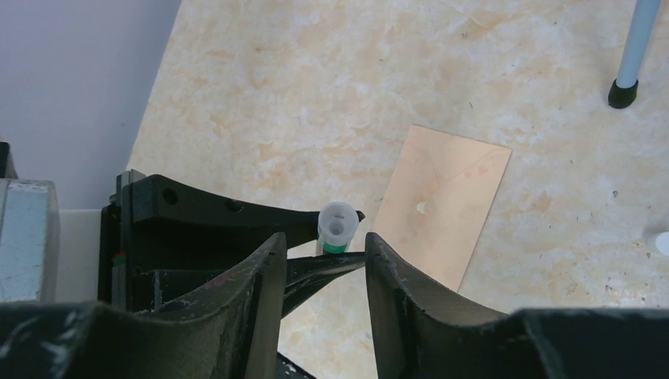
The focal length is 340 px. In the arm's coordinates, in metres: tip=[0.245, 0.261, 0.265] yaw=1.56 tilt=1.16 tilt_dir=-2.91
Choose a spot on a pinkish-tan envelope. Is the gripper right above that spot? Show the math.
Pinkish-tan envelope: at (449, 170)
Spot straight below the gripper: (438, 257)
Gap right in the picture ≈ 0.018 m
Gap up in the picture ≈ 0.093 m
Picture right, in the arm's axes = (cos(yaw), sin(yaw)) = (cos(1.56), sin(1.56)) = (0.011, 1.000)
Picture up, in the arm's axes = (-sin(yaw), cos(yaw)) = (-1.000, 0.011)
Move = gap right * picture right + gap up * picture up = 0.018 * (0.011, 1.000) + 0.093 * (-1.000, 0.011) = (-0.093, 0.019) m
New position = tip + move = (0.245, 0.261) + (-0.093, 0.019) = (0.152, 0.280) m
Length of the move = sqrt((-0.093)^2 + 0.019^2) = 0.095 m
Lined up (within 0.02 m)? 0.095 >= 0.02, so no
